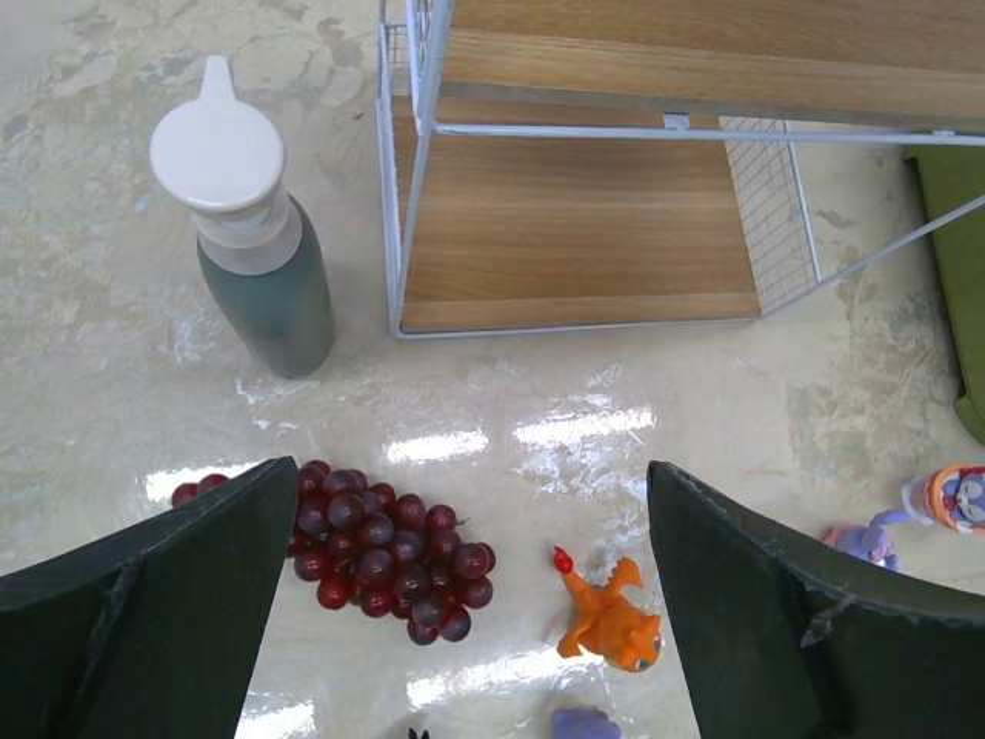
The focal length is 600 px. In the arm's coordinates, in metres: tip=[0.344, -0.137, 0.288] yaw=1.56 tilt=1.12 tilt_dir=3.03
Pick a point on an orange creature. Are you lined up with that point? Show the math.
Orange creature: at (610, 615)
Where the gripper would land, going straight down: (411, 512)
Gap right in the picture ~ 0.128 m
Gap up in the picture ~ -0.065 m
Picture right, in the arm's axes = (cos(yaw), sin(yaw)) = (cos(1.56), sin(1.56)) = (0.011, 1.000)
Picture up, in the arm's axes = (-sin(yaw), cos(yaw)) = (-1.000, 0.011)
Move = gap right * picture right + gap up * picture up = 0.128 * (0.011, 1.000) + (-0.065) * (-1.000, 0.011) = (0.066, 0.127) m
Target = tip + move = (0.344, -0.137) + (0.066, 0.127) = (0.410, -0.010) m
Distance to move = sqrt(0.066**2 + 0.127**2) = 0.143 m
Lined up (within 0.02 m)? 0.143 >= 0.02, so no
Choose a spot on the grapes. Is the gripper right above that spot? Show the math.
Grapes: at (385, 555)
Where the gripper would land, going straight down: (411, 512)
Gap right in the picture ~ -0.016 m
Gap up in the picture ~ -0.025 m
Picture right, in the arm's axes = (cos(yaw), sin(yaw)) = (cos(1.56), sin(1.56)) = (0.011, 1.000)
Picture up, in the arm's axes = (-sin(yaw), cos(yaw)) = (-1.000, 0.011)
Move = gap right * picture right + gap up * picture up = -0.016 * (0.011, 1.000) + (-0.025) * (-1.000, 0.011) = (0.025, -0.016) m
Target = tip + move = (0.344, -0.137) + (0.025, -0.016) = (0.369, -0.153) m
Distance to move = sqrt(0.025**2 + (-0.016)**2) = 0.030 m
Lined up (within 0.02 m)? 0.030 >= 0.02, so no
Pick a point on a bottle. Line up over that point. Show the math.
Bottle: at (254, 231)
Where the gripper would land, going straight down: (411, 512)
Gap right in the picture ~ -0.079 m
Gap up in the picture ~ 0.112 m
Picture right, in the arm's axes = (cos(yaw), sin(yaw)) = (cos(1.56), sin(1.56)) = (0.011, 1.000)
Picture up, in the arm's axes = (-sin(yaw), cos(yaw)) = (-1.000, 0.011)
Move = gap right * picture right + gap up * picture up = -0.079 * (0.011, 1.000) + 0.112 * (-1.000, 0.011) = (-0.113, -0.078) m
Target = tip + move = (0.344, -0.137) + (-0.113, -0.078) = (0.231, -0.215) m
Distance to move = sqrt((-0.113)**2 + (-0.078)**2) = 0.137 m
Lined up before the move (within 0.02 m)? 0.137 >= 0.02, so no
